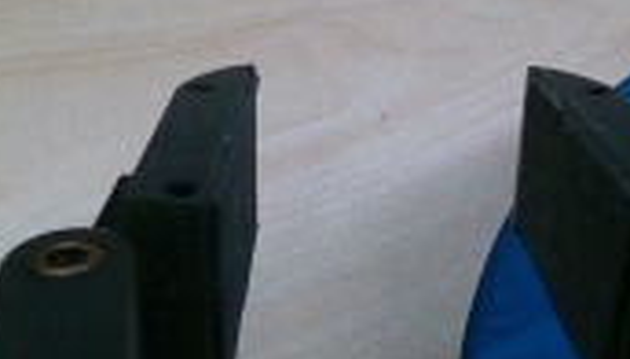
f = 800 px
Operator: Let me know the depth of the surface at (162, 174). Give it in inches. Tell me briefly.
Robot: 3.3 in, roughly.
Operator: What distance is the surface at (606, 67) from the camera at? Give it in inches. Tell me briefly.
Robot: Looks like 7.3 in.
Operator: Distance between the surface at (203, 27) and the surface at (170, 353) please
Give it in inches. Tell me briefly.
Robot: About 4.5 in, straight-line.
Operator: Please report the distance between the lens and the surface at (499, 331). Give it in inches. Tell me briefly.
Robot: Depth: 4.3 in.
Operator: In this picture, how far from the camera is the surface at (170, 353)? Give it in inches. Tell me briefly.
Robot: About 3.3 in from the camera.
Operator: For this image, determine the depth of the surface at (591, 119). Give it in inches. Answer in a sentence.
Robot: I'd estimate 3.6 in.
